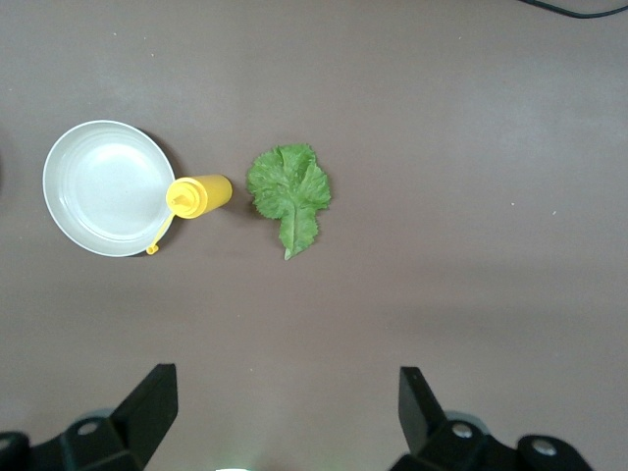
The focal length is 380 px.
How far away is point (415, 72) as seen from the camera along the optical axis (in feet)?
1.747

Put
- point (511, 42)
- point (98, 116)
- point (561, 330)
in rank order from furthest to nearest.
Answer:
point (561, 330) > point (98, 116) > point (511, 42)

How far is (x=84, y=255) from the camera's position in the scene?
597 millimetres

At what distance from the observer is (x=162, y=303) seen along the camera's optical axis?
1.998 ft

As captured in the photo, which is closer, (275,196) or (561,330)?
(275,196)

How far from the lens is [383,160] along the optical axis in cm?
55.7

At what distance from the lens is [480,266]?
0.583 m

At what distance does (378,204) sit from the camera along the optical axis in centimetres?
57.0

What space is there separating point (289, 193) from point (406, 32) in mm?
276

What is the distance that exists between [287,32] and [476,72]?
0.271 m

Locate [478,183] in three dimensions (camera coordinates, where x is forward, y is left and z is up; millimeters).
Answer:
(560, -239, 80)

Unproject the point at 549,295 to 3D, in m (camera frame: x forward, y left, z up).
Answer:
(0.590, -0.364, -0.092)

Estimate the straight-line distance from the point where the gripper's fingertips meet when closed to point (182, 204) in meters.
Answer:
0.309

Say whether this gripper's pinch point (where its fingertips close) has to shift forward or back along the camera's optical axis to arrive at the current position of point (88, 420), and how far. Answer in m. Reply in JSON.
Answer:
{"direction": "back", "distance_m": 0.055}

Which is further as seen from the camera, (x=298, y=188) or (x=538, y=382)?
(x=538, y=382)

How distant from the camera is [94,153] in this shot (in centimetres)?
56.0

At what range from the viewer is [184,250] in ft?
1.940

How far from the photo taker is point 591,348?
60.5cm

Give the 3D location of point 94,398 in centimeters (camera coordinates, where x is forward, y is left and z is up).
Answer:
(64.5, 38.1, -27.8)

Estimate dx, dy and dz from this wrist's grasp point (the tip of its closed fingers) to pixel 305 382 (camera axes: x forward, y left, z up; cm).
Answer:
(46.5, 0.7, -18.1)

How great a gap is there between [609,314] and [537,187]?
0.240 m

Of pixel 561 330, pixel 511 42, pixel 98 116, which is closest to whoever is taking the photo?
pixel 511 42

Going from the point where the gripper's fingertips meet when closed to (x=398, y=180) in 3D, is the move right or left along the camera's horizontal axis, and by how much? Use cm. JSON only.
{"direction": "right", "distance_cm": 13.3}

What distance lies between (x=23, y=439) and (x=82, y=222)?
1.783 ft

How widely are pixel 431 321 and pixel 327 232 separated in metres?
0.219

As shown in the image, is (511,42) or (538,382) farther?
(538,382)

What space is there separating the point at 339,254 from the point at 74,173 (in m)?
0.416
